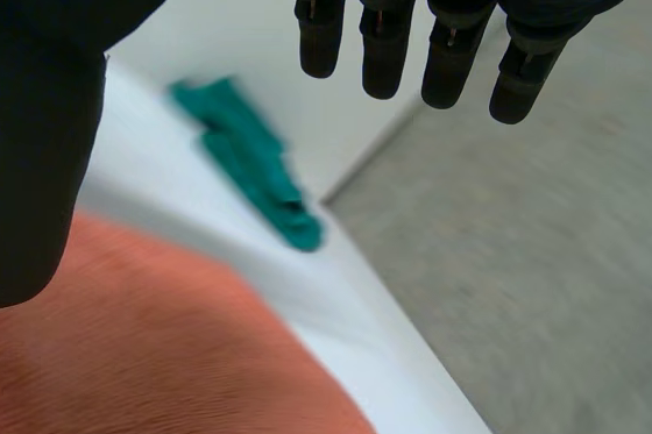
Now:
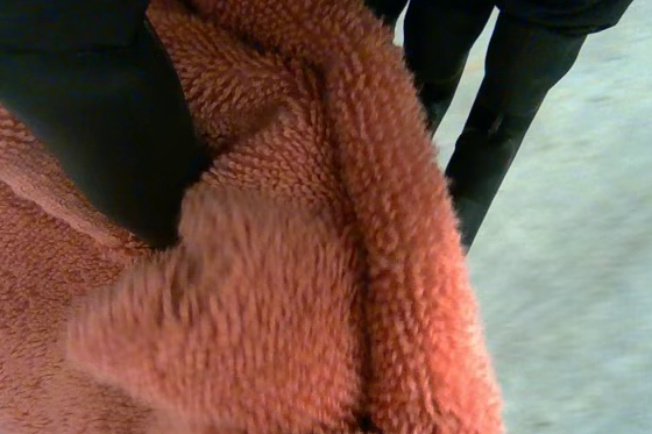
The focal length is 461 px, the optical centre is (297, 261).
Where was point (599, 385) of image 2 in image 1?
out of view
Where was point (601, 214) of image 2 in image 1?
out of view
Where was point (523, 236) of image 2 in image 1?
[651, 264]
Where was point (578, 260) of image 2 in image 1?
out of view
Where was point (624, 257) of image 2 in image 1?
out of view
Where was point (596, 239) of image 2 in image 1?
out of view
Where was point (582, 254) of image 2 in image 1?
out of view
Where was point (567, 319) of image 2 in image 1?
out of view
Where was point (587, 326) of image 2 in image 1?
out of view
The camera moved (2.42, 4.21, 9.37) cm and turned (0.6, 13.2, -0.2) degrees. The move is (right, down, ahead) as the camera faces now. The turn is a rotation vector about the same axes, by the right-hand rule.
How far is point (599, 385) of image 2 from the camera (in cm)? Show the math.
Match in image 1: out of view, so can't triangulate
Estimated depth ≈ 48.0 cm
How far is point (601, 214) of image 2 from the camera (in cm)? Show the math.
Match in image 1: out of view, so can't triangulate
Estimated depth ≈ 53.2 cm
